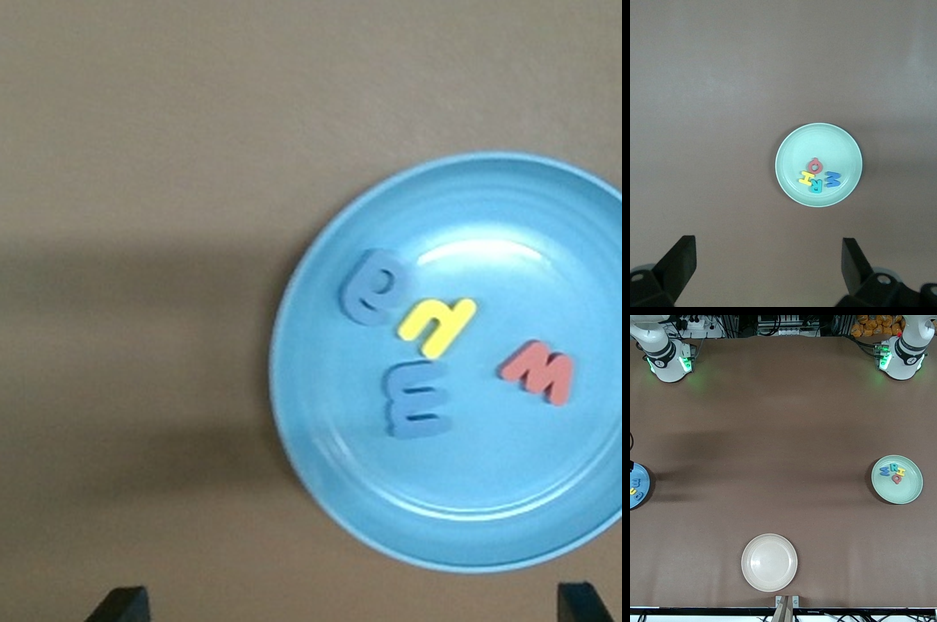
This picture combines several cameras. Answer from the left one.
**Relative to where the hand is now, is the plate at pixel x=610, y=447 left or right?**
right

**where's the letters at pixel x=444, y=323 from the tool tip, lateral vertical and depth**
1.3 inches right; 2.0 inches up; 6.4 inches forward

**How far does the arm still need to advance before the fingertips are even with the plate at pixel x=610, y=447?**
7.0 inches

